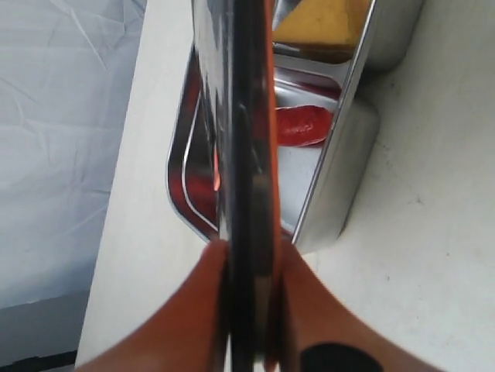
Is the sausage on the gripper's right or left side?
right
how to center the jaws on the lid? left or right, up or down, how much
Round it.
0 inches left and 2 inches up.
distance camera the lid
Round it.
3 inches or so.
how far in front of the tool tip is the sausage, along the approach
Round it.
It's 6 inches.
